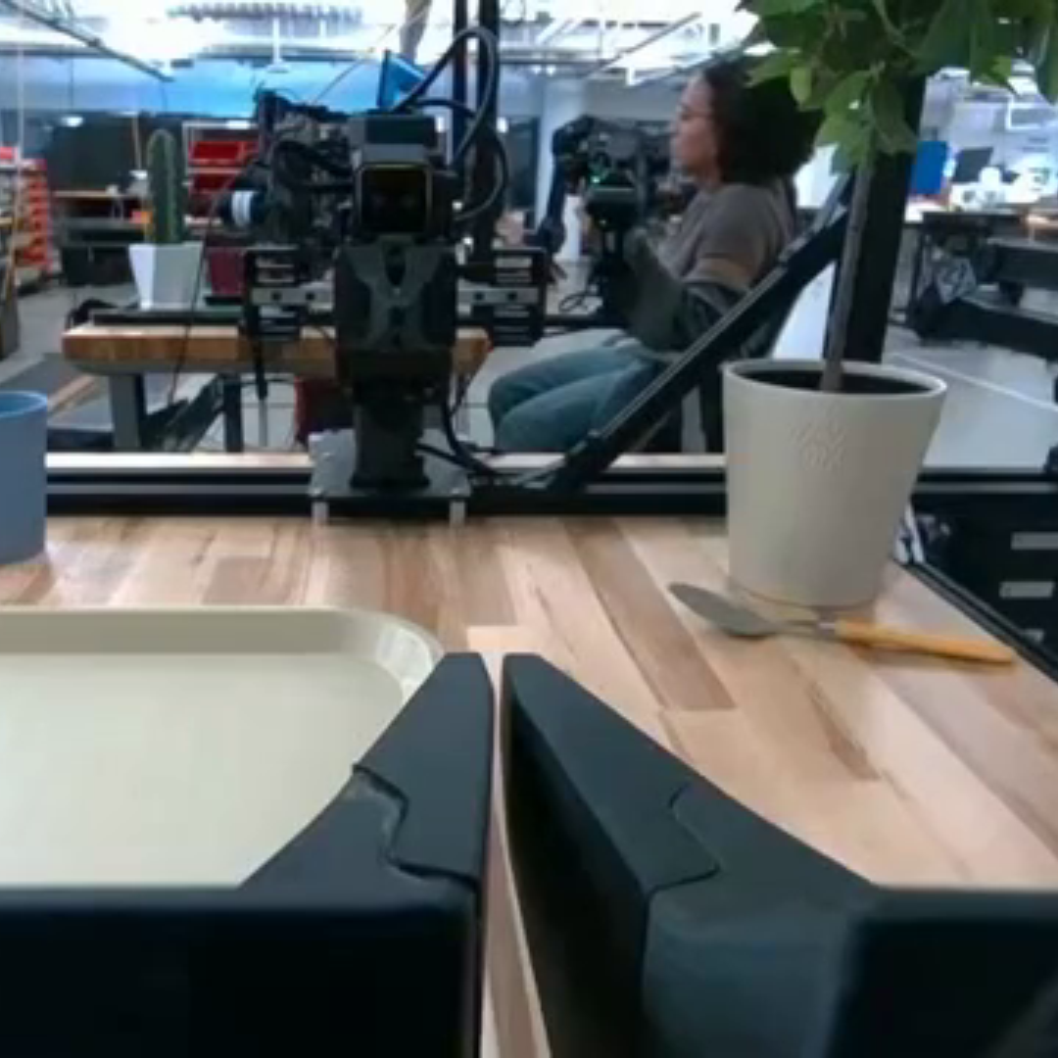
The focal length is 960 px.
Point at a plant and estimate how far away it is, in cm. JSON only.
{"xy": [166, 233], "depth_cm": 188.1}
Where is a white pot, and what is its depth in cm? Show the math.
Position in the image: (824, 451)
Edge pixels: (730, 484), (912, 484)
Apparent size = 912 - 730 = 182 px
Physical size ~ 10.8 cm
Depth = focal length * physical size / apparent size = 960 * 10.8 / 182 = 57.0 cm
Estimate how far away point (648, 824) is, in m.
0.067
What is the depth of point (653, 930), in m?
0.058
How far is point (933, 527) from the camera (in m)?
0.785
